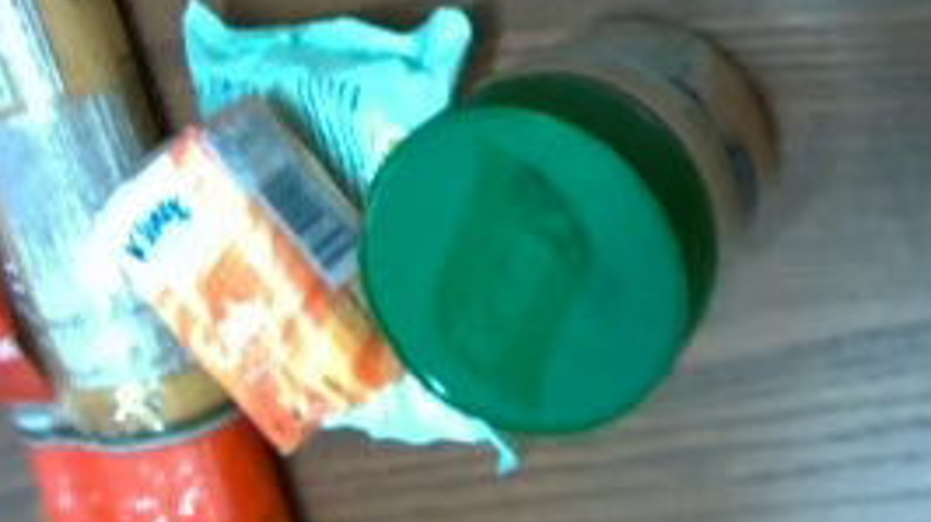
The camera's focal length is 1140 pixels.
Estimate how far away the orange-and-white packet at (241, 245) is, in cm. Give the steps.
Actual size: about 7.2 cm
Edges: (158, 154), (376, 392)
Size in the image = sqrt((376 - 158)^2 + (392 - 154)^2) = 323 px
Distance from the camera = focal length * actual size / size in the image = 1140 * 7.2 / 323 = 25.4 cm
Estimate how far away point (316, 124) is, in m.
0.275
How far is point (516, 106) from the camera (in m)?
0.199
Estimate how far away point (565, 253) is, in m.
0.203
